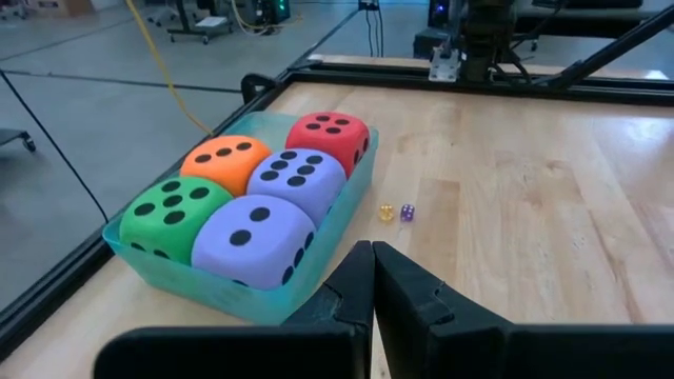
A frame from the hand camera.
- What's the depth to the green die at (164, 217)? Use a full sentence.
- The green die at (164, 217) has a depth from the camera of 28.1 centimeters.
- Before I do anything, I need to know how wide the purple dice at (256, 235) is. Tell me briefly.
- Measured across, the purple dice at (256, 235) comes to 8.3 centimeters.
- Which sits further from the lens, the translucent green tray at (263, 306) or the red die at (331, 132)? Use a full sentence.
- Of the red die at (331, 132) and the translucent green tray at (263, 306), the camera is farther from the red die.
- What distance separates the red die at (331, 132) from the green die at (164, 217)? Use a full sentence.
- A string stretched from the red die at (331, 132) to the green die at (164, 217) would measure 19.0 centimeters.
